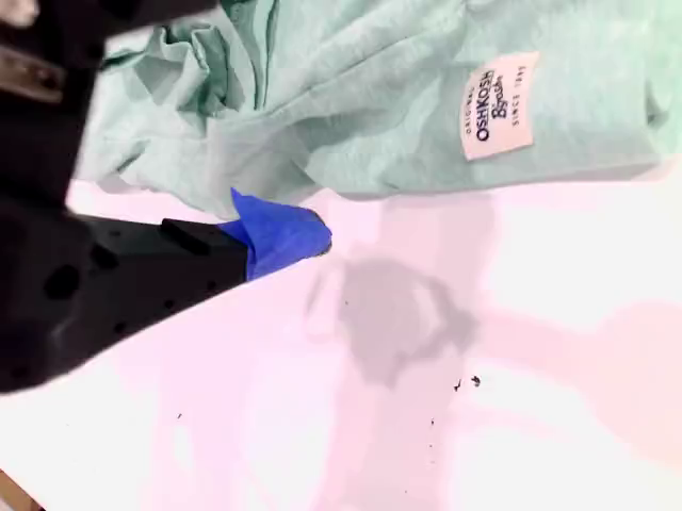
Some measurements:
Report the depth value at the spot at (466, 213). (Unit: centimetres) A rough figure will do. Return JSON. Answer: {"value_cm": 13}
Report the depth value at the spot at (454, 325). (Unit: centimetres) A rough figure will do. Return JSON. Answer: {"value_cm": 14}
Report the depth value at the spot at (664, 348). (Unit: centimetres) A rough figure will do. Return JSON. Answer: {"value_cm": 10}
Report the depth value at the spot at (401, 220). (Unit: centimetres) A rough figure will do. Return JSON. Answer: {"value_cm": 15}
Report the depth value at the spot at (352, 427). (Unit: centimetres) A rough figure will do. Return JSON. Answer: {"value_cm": 17}
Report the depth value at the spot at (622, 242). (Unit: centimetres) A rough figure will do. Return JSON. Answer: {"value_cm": 10}
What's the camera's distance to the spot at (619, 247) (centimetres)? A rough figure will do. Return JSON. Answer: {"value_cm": 10}
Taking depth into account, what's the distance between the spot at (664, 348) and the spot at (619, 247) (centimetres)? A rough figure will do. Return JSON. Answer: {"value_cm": 3}
